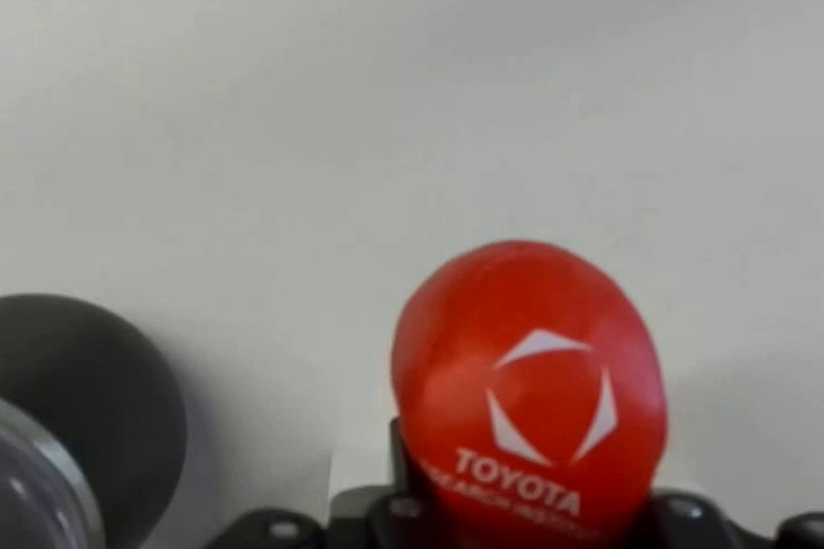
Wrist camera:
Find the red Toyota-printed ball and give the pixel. (529, 362)
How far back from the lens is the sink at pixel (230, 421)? Sink not found.
